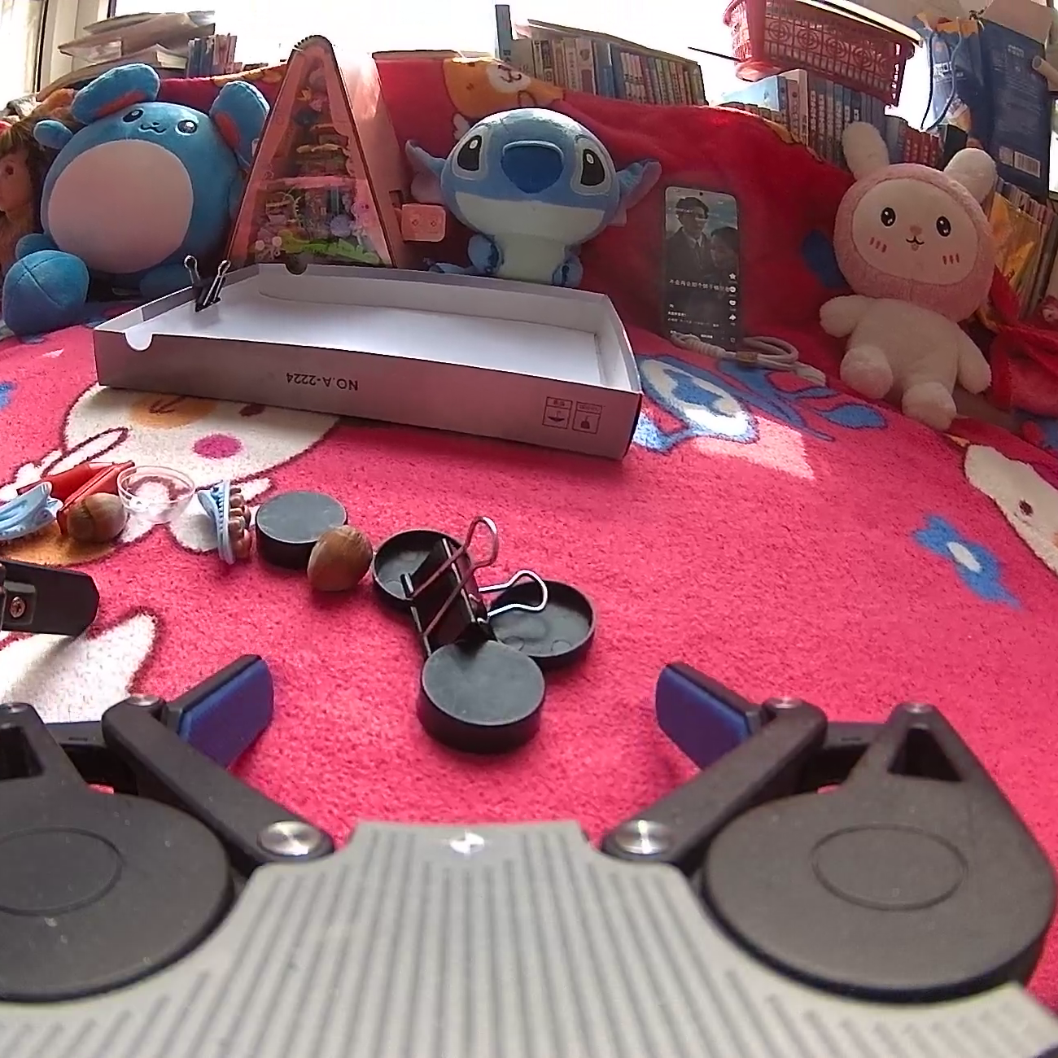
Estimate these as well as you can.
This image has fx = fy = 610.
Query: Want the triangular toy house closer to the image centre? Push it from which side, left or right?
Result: left
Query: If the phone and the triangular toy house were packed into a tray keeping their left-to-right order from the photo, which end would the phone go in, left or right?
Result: right
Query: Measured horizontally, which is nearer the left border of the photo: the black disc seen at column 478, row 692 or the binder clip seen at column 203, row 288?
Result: the binder clip
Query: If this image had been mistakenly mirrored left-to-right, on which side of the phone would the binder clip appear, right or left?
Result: right
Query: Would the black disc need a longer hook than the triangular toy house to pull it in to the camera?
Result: no
